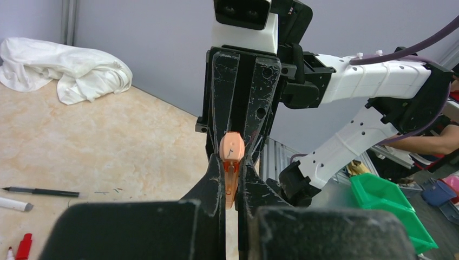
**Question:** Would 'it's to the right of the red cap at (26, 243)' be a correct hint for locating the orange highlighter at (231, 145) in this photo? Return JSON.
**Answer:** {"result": "yes"}

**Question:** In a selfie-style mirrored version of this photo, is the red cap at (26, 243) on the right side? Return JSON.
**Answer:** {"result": "yes"}

